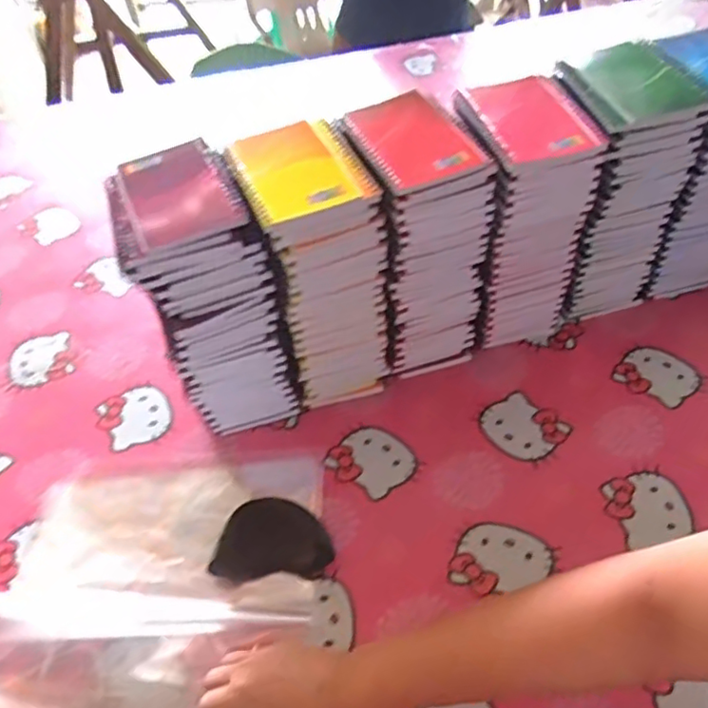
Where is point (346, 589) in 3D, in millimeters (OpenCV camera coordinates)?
(-6, 205, 499)

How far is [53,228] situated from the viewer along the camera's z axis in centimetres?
88.4

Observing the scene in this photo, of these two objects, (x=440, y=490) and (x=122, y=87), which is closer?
(x=440, y=490)

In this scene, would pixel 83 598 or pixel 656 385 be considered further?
pixel 656 385

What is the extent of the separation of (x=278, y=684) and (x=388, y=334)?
33.3 centimetres

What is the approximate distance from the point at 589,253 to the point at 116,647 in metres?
0.566

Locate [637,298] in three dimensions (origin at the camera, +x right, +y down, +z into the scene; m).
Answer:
(0.328, -0.063, 0.673)

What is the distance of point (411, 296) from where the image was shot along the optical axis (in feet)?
1.890

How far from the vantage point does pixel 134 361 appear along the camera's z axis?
0.706 m

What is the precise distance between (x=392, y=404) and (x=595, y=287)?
256 mm

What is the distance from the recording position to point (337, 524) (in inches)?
21.15

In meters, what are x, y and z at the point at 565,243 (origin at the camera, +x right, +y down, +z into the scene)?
(0.208, -0.105, 0.579)

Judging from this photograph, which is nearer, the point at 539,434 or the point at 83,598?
the point at 83,598

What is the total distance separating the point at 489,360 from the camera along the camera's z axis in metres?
0.646

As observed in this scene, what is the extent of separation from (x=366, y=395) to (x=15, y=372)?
1.311ft

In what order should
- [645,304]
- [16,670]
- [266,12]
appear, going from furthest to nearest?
[266,12], [645,304], [16,670]

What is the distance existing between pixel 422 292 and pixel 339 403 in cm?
14.6

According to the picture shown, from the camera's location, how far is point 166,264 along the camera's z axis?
48.8 cm

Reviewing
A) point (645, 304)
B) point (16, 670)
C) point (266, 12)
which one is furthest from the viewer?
point (266, 12)

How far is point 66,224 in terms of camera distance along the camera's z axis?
887 mm

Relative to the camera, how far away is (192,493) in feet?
1.905

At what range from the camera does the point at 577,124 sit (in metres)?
0.522

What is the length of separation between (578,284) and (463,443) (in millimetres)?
216
